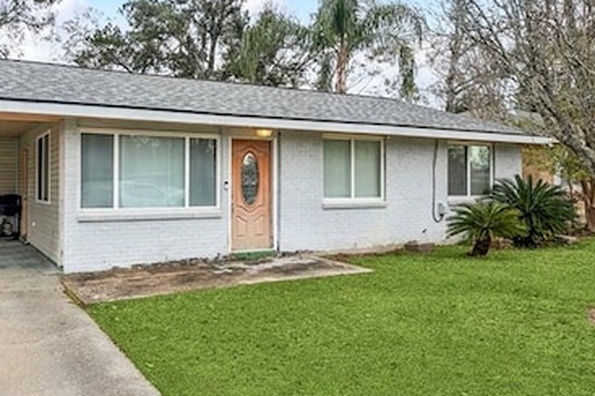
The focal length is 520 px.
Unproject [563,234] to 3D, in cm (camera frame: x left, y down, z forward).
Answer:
(-591, 84, 1294)

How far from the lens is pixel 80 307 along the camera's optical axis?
592cm

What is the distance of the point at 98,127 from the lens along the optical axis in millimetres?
8123

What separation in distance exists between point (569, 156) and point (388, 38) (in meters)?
9.32

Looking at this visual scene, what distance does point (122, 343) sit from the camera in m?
4.76

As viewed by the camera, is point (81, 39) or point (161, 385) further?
point (81, 39)

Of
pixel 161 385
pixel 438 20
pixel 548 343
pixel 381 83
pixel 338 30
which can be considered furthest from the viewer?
pixel 381 83

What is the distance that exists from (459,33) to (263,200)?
16.3 ft

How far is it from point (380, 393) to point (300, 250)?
6.64 meters

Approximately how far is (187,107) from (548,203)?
8090 millimetres

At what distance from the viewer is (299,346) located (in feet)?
15.9

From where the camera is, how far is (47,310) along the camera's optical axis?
5.72 m

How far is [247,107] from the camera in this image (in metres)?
9.96

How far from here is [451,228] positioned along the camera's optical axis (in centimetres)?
1110

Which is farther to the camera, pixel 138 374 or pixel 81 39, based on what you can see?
pixel 81 39

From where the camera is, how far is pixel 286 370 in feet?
13.9

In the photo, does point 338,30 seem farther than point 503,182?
Yes

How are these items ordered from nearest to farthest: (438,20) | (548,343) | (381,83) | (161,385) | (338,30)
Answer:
(161,385) < (548,343) < (438,20) < (338,30) < (381,83)

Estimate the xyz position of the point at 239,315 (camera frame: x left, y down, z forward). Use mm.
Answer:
(669, 1311, 5786)

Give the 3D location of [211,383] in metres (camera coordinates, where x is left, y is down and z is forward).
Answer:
(0.66, 1.42, 3.92)

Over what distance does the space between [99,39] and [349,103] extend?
14.0 m

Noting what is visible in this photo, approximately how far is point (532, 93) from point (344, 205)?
5.67m

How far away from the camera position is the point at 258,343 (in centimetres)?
490
